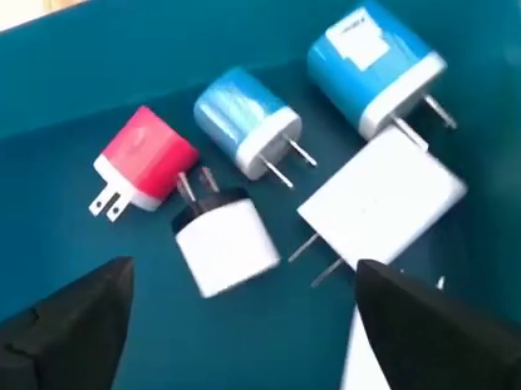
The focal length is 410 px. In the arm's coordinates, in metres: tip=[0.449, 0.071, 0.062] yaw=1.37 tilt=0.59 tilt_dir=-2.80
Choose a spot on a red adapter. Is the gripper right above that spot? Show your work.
Red adapter: pixel (142, 157)
Spot straight below the gripper: (286, 271)
Error right in the image ~ -0.051 m
Error up in the image ~ 0.046 m
Image right, in the arm's axes = (cos(yaw), sin(yaw)) = (cos(1.37), sin(1.37)) = (0.199, 0.980)
Image up, in the arm's axes = (-sin(yaw), cos(yaw)) = (-0.980, 0.199)
Move = error right * image right + error up * image up = -0.051 * (0.199, 0.980) + 0.046 * (-0.980, 0.199) = (-0.055, -0.041) m
Target = tip + move = (0.449, 0.071) + (-0.055, -0.041) = (0.394, 0.030) m
Length of the move = sqrt((-0.055)**2 + (-0.041)**2) = 0.069 m
Lined up (within 0.02 m)? 0.069 >= 0.02, so no
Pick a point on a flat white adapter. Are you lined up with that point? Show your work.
Flat white adapter: pixel (383, 210)
Spot straight below the gripper: (286, 271)
Error right in the image ~ 0.038 m
Error up in the image ~ 0.022 m
Image right, in the arm's axes = (cos(yaw), sin(yaw)) = (cos(1.37), sin(1.37)) = (0.199, 0.980)
Image up, in the arm's axes = (-sin(yaw), cos(yaw)) = (-0.980, 0.199)
Move = error right * image right + error up * image up = 0.038 * (0.199, 0.980) + 0.022 * (-0.980, 0.199) = (-0.014, 0.042) m
Target = tip + move = (0.449, 0.071) + (-0.014, 0.042) = (0.435, 0.113) m
Length of the move = sqrt((-0.014)**2 + 0.042**2) = 0.044 m
Lined up (within 0.02 m)? 0.044 >= 0.02, so no
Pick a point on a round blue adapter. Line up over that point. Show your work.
Round blue adapter: pixel (242, 109)
Spot straight below the gripper: (286, 271)
Error right in the image ~ -0.009 m
Error up in the image ~ 0.060 m
Image right, in the arm's axes = (cos(yaw), sin(yaw)) = (cos(1.37), sin(1.37)) = (0.199, 0.980)
Image up, in the arm's axes = (-sin(yaw), cos(yaw)) = (-0.980, 0.199)
Move = error right * image right + error up * image up = -0.009 * (0.199, 0.980) + 0.060 * (-0.980, 0.199) = (-0.061, 0.003) m
Target = tip + move = (0.449, 0.071) + (-0.061, 0.003) = (0.388, 0.074) m
Length of the move = sqrt((-0.061)**2 + 0.003**2) = 0.061 m
Lined up before moving (within 0.02 m)? 0.061 >= 0.02, so no
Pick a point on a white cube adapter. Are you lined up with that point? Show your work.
White cube adapter: pixel (226, 247)
Spot straight below the gripper: (286, 271)
Error right in the image ~ -0.018 m
Error up in the image ~ 0.009 m
Image right, in the arm's axes = (cos(yaw), sin(yaw)) = (cos(1.37), sin(1.37)) = (0.199, 0.980)
Image up, in the arm's axes = (-sin(yaw), cos(yaw)) = (-0.980, 0.199)
Move = error right * image right + error up * image up = -0.018 * (0.199, 0.980) + 0.009 * (-0.980, 0.199) = (-0.012, -0.016) m
Target = tip + move = (0.449, 0.071) + (-0.012, -0.016) = (0.437, 0.055) m
Length of the move = sqrt((-0.012)**2 + (-0.016)**2) = 0.02000 m
Lined up (within 0.02 m)? 0.02000 >= 0.02, so no
